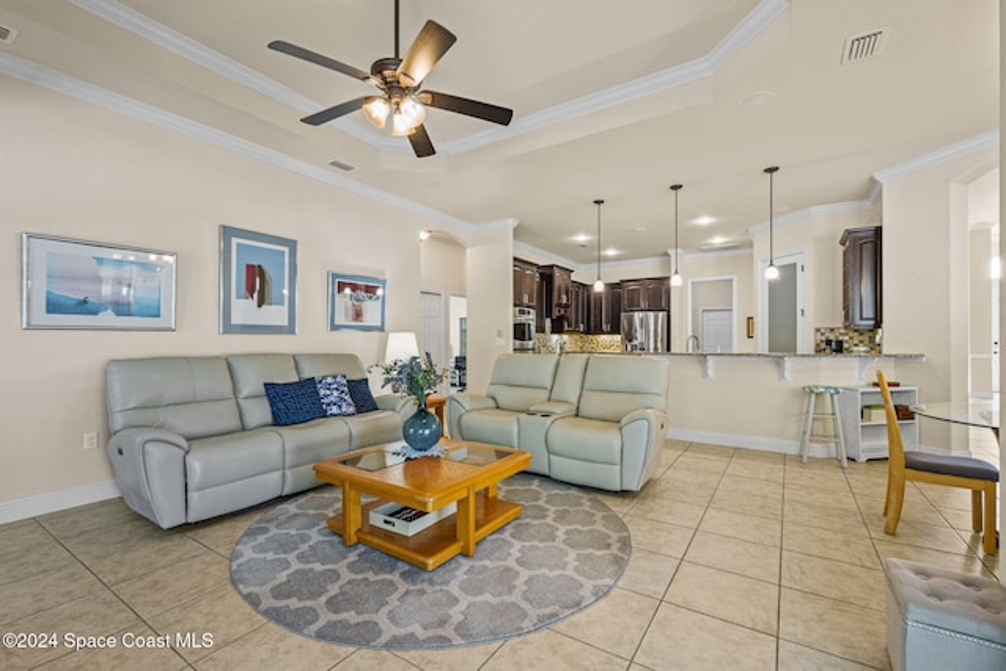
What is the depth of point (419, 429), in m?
2.77
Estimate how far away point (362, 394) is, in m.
4.16
